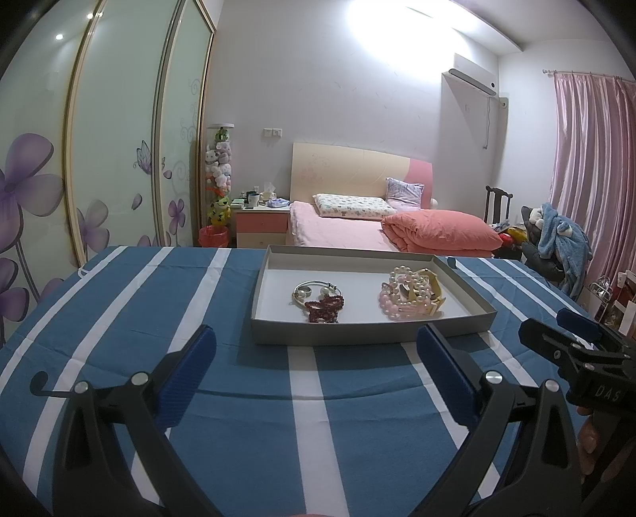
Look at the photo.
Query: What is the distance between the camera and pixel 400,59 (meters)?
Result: 1.810 meters.
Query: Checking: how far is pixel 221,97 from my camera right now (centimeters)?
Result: 176.7 centimeters.
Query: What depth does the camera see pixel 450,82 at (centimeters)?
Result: 194.8 centimeters.
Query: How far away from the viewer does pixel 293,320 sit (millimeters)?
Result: 289 millimeters.
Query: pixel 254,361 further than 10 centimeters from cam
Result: Yes.
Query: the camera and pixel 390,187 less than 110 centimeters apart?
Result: No.
